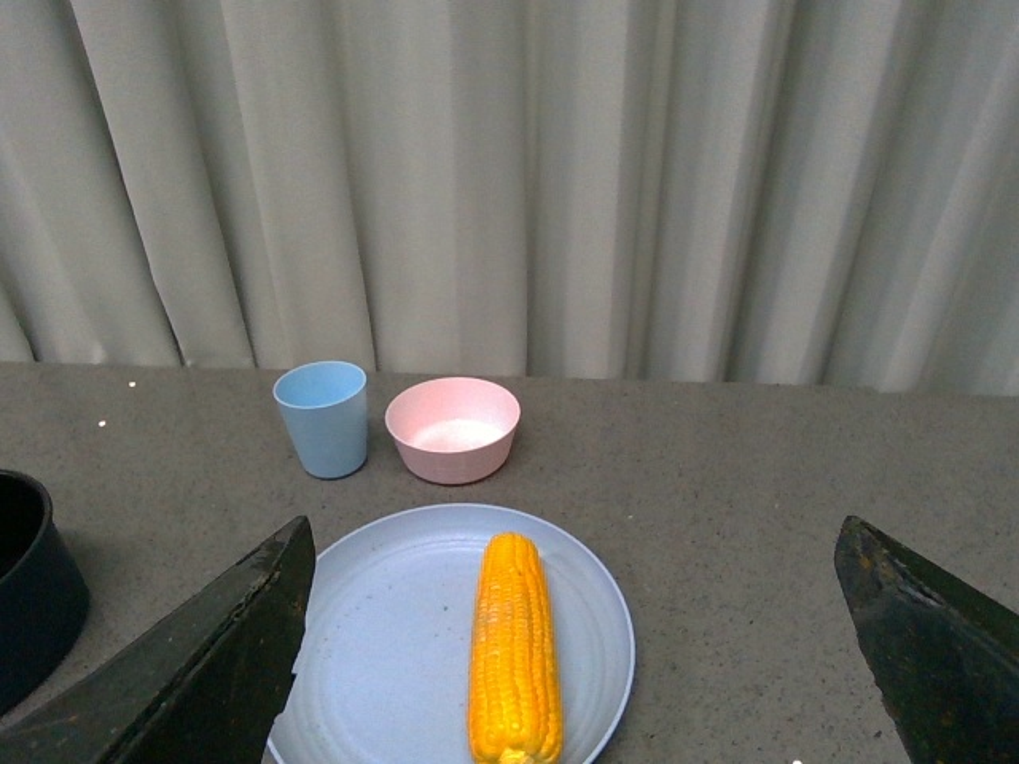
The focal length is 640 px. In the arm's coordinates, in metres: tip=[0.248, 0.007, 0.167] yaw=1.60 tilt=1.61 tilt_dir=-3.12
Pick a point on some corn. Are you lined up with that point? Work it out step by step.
Corn: at (513, 647)
Spot straight below the gripper: below the picture
Error right in the picture ≈ -0.012 m
Error up in the picture ≈ 0.165 m
Picture right, in the arm's axes = (cos(yaw), sin(yaw)) = (cos(1.60), sin(1.60)) = (-0.029, 1.000)
Picture up, in the arm's axes = (-sin(yaw), cos(yaw)) = (-1.000, -0.029)
Move = error right × picture right + error up × picture up = -0.012 × (-0.029, 1.000) + 0.165 × (-1.000, -0.029) = (-0.165, -0.017) m
New position = tip + move = (0.248, 0.007) + (-0.165, -0.017) = (0.083, -0.010) m
Distance to move = √((-0.165)² + (-0.017)²) = 0.166 m
Lined up (within 0.02 m)? 0.166 ≥ 0.02, so no
